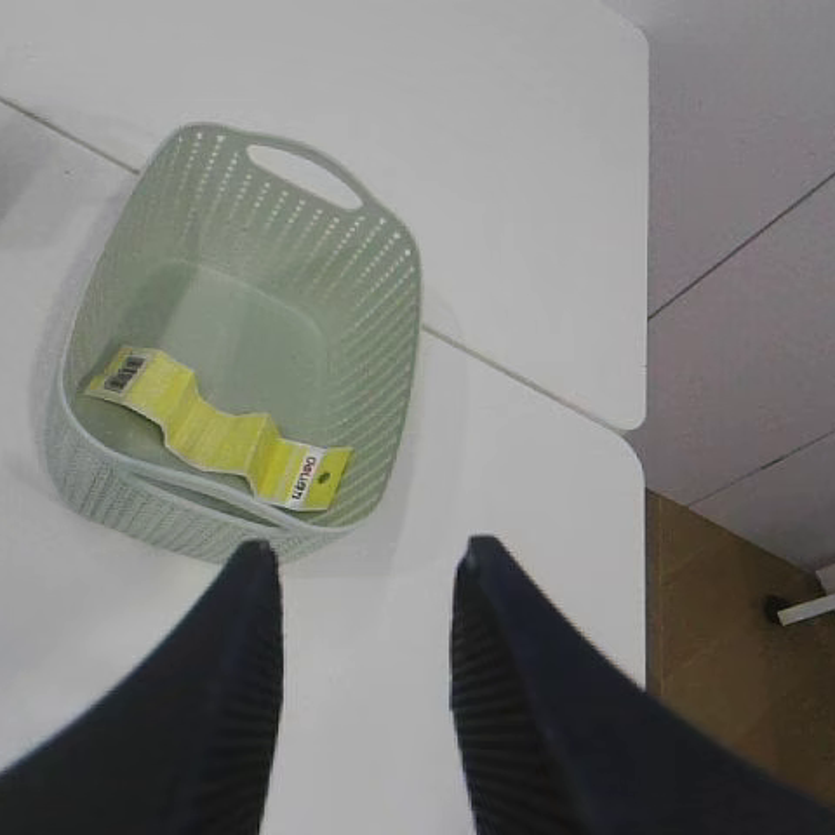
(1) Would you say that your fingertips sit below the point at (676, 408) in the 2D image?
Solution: Yes.
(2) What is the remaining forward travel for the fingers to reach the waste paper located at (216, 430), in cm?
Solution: I'd say 30 cm.
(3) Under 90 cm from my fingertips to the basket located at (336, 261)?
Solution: yes
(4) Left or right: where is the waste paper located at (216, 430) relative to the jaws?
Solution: My answer: left.
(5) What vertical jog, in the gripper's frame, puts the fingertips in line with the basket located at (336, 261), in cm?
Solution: Go 7 cm down.
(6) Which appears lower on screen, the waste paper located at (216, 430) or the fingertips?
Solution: In the photo, the fingertips appear lower than the waste paper located at (216, 430).
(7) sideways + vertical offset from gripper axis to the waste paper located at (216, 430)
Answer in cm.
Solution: Move 7 cm left and 13 cm down.
